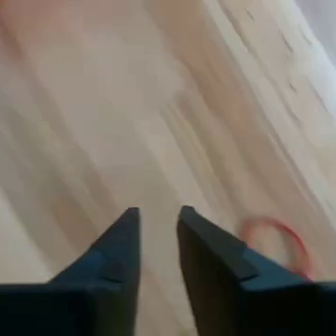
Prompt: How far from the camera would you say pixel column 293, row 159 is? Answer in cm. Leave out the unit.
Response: 20.5

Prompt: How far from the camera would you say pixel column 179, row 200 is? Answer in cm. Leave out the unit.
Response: 18.8

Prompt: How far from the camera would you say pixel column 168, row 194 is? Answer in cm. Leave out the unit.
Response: 18.7

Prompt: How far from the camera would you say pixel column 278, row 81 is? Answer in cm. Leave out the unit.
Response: 20.5

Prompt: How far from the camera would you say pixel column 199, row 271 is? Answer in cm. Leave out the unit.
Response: 8.1

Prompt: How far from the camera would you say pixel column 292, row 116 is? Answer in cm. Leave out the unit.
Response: 20.6

